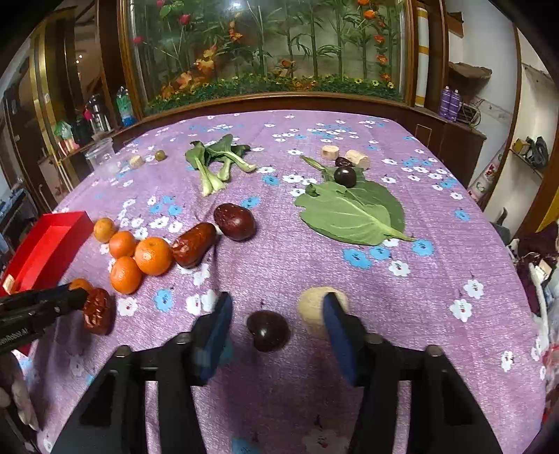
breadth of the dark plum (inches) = 1
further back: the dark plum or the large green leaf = large green leaf
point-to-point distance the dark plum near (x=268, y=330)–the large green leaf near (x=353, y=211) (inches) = 6
